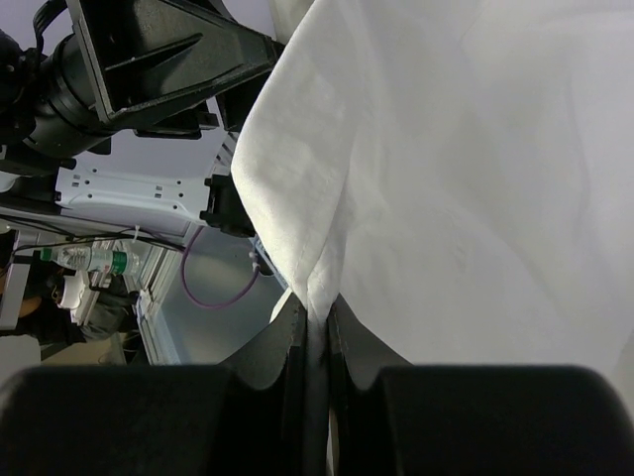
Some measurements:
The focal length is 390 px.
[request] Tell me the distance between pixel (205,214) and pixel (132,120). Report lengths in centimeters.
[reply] about 34.5 cm
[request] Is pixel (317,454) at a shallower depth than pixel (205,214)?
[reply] yes
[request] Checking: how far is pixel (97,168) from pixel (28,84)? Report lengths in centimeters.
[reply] about 29.7 cm
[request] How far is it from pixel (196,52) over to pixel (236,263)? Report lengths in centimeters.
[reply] about 58.9 cm
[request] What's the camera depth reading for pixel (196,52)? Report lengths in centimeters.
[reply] about 17.4 cm
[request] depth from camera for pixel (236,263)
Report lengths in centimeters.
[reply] about 73.9 cm
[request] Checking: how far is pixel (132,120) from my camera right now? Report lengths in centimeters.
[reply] about 19.0 cm
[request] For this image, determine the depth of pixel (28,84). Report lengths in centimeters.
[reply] about 23.3 cm
